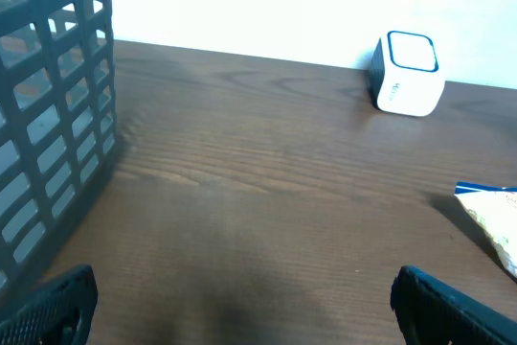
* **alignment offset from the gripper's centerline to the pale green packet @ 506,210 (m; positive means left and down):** (-0.25, 0.09)
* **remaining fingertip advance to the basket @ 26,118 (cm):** 9
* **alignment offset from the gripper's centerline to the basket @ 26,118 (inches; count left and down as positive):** (4, -1)
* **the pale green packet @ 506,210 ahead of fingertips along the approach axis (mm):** 174
